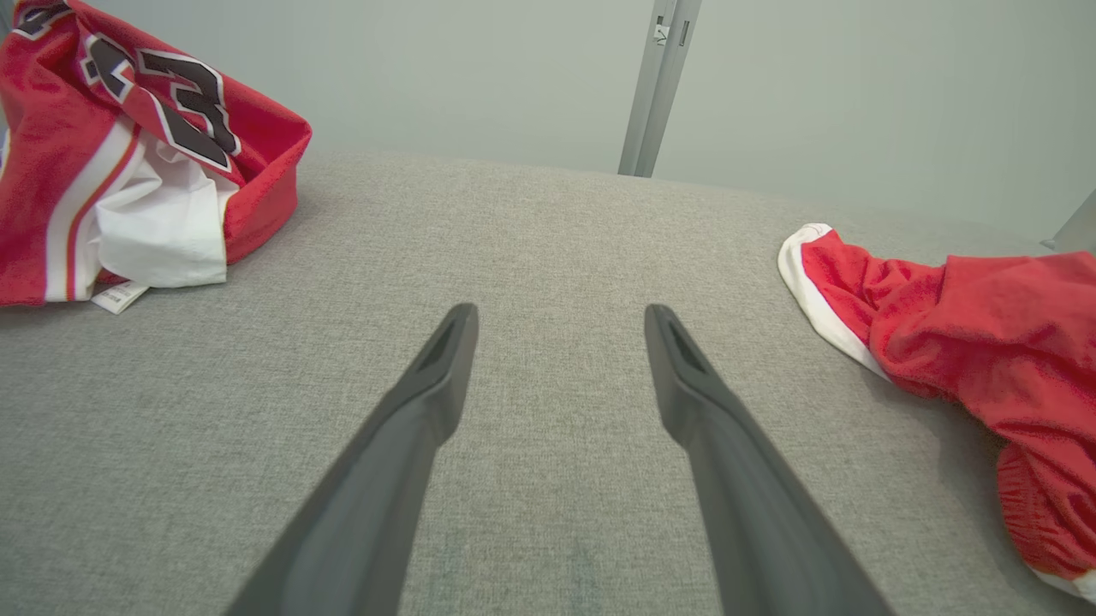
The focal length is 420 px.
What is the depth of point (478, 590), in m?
0.137
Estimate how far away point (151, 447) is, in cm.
15.4
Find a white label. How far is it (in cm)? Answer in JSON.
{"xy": [120, 296], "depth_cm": 20.2}
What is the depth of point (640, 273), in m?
0.273
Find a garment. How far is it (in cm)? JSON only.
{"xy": [154, 151], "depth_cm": 21.0}
